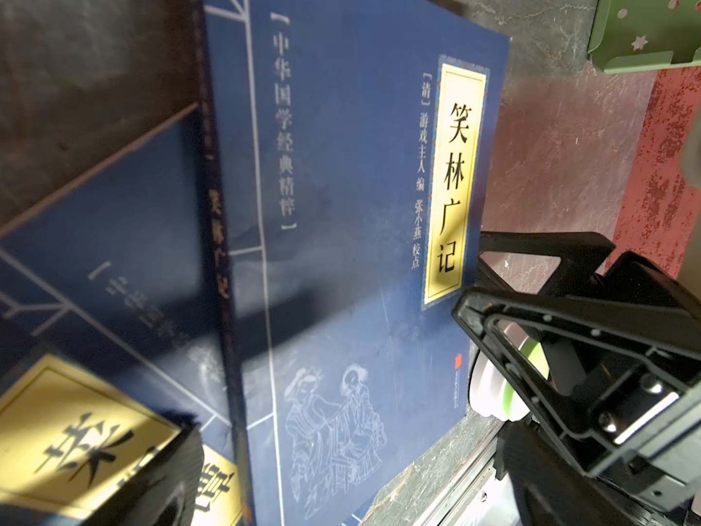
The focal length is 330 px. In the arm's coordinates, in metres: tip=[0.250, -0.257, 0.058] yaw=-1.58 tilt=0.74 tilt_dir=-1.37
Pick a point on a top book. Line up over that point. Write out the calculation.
Top book: pixel (346, 219)
Where the gripper would land: (303, 390)
Gap right in the image ≈ 0.021 m
Gap up in the image ≈ 0.053 m
Image right, in the arm's axes = (cos(yaw), sin(yaw)) = (cos(-1.58), sin(-1.58)) = (-0.009, -1.000)
Image up, in the arm's axes = (-sin(yaw), cos(yaw)) = (1.000, -0.009)
Move = gap right × image right + gap up × image up = 0.021 × (-0.009, -1.000) + 0.053 × (1.000, -0.009) = (0.053, -0.021) m
Target = tip + move = (0.250, -0.257) + (0.053, -0.021) = (0.303, -0.278) m
Distance to move = √(0.053² + (-0.021)²) = 0.057 m
Lined up already (within 0.02 m)? 0.057 ≥ 0.02, so no
